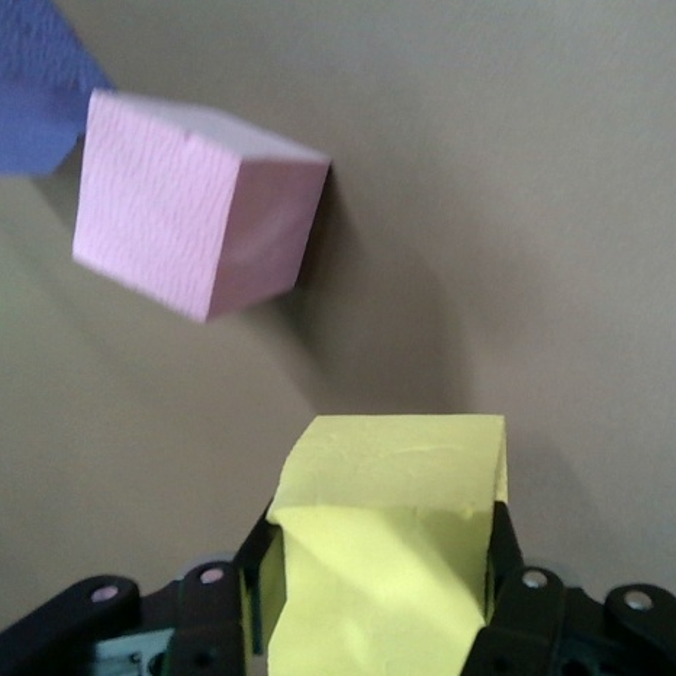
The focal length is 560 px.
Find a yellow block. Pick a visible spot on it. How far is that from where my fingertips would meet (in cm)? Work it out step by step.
Where the fingertips would meet: at (388, 546), depth ~ 16.4 cm
Yellow block: at (382, 508), depth ~ 13.3 cm
Ahead = object depth - fingertip depth = 13.3 - 16.4 = -3.1 cm
Right of the fingertips ~ 0.0 cm
Down from the fingertips ~ -2.1 cm
Distance = sqrt(ahead**2 + right**2 + down**2) = sqrt((-3.1)**2 + 0.0**2 + (-2.1)**2) = 3.7 cm
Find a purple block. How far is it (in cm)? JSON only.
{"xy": [28, 77], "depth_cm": 21.3}
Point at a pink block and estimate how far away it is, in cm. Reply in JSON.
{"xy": [198, 203], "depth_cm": 18.2}
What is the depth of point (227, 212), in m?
0.181
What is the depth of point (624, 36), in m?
0.190
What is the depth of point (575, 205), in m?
0.209
